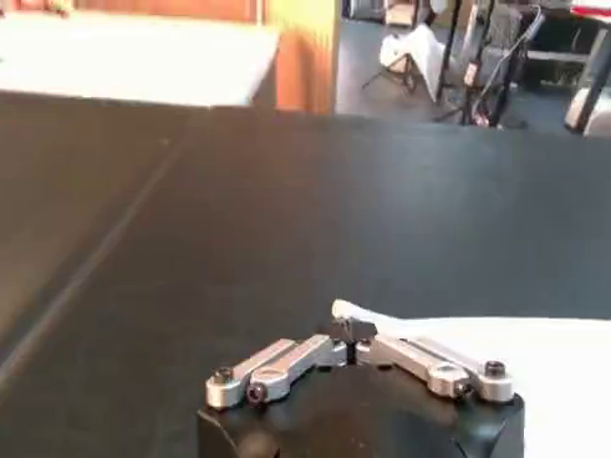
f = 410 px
(1) How far off is point (98, 264) from whoever took this picture?
Options: 41.6 inches | 11.2 inches | 21.6 inches
Solution: 11.2 inches
(2) Please report how much more distance separates the camera from point (453, 59) than from the white cloth located at (579, 372).
Options: 402.6 inches | 117.5 inches | 745.3 inches | 217.4 inches
Solution: 117.5 inches
(3) How far is point (535, 208) from where the picture was taken?
Options: 28.4 inches | 14.0 inches | 116.6 inches | 57.6 inches
Solution: 14.0 inches
(4) How much more distant than point (30, 181) is point (545, 46)?
Options: 56.2 inches | 261.7 inches | 26.0 inches | 121.2 inches
Solution: 121.2 inches
